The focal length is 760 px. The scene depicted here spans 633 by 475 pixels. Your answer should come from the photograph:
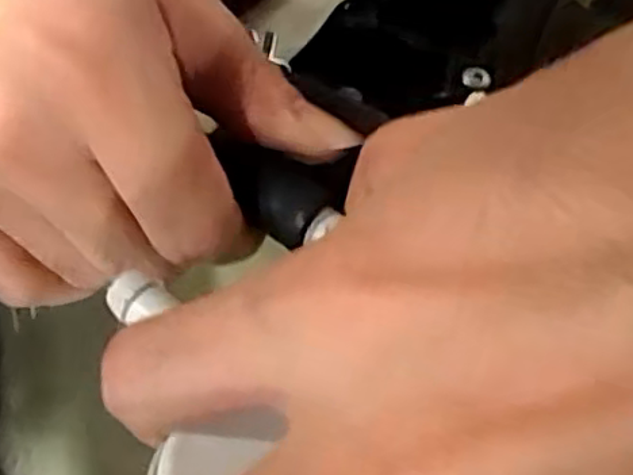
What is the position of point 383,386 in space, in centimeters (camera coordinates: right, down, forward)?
(0.7, 1.8, 9.6)

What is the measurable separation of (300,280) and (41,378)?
0.286m

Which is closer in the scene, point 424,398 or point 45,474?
point 424,398

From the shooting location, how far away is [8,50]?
14.3cm

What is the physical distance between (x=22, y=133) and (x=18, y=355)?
0.859ft

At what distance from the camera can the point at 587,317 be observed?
3.56 inches

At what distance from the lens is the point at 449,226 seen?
0.099 m

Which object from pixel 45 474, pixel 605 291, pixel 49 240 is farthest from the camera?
pixel 45 474

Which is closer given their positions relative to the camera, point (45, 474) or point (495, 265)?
point (495, 265)

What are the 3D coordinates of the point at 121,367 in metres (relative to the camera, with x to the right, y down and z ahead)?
(-0.033, 0.022, 0.123)

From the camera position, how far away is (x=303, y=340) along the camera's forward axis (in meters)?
0.102

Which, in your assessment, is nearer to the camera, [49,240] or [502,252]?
[502,252]

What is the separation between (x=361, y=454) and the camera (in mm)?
94

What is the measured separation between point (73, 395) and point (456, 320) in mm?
280

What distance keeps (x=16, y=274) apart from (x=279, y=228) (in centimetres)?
6.7

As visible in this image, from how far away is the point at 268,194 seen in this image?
0.549ft

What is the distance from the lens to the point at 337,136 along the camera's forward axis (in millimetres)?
170

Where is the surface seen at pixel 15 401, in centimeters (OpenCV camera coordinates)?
(-15.0, 8.3, 35.9)

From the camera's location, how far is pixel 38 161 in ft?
0.486

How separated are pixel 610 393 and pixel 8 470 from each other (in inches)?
13.37

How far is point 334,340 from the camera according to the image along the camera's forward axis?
0.329ft

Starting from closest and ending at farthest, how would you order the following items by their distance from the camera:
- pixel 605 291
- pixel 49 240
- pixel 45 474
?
pixel 605 291
pixel 49 240
pixel 45 474

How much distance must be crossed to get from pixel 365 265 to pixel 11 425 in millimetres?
315
